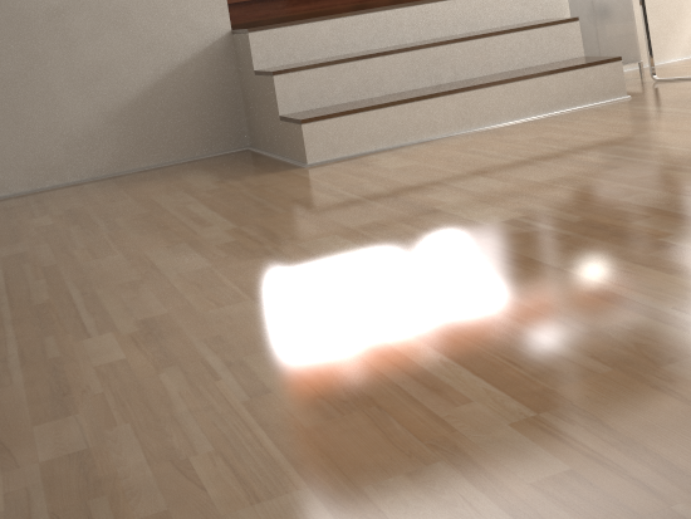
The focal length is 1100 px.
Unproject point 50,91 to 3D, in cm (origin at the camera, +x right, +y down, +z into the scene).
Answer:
(-105, -59, 394)

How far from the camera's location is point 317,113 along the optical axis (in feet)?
11.7

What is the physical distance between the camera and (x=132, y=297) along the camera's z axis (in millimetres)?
2244

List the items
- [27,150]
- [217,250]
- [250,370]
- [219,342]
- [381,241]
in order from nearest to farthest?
[250,370]
[219,342]
[381,241]
[217,250]
[27,150]

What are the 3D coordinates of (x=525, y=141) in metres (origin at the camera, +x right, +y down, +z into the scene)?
(0.54, -0.35, 3.29)

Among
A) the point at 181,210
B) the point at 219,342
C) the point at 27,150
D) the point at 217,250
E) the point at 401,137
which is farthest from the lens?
the point at 27,150

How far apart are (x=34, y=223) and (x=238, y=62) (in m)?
1.12

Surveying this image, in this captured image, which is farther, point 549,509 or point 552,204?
point 552,204

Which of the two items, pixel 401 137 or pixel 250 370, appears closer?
pixel 250 370

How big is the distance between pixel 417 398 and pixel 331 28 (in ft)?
8.86

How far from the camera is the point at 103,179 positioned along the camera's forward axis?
4.02m

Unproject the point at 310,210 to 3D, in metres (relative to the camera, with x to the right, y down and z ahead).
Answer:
(-0.09, -0.12, 2.80)

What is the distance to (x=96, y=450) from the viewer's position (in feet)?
4.91

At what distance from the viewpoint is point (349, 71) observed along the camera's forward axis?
376 cm

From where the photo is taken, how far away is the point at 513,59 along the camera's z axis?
13.0 ft

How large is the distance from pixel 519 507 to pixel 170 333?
0.93 meters

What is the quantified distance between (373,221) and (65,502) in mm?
1290

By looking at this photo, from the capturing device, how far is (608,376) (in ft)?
4.67

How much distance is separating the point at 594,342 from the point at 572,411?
23 centimetres

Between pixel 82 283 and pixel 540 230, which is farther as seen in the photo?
pixel 82 283

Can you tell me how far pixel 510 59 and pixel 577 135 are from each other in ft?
2.60

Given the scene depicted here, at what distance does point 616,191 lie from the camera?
2.42 metres

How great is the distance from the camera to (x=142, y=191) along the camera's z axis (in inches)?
141
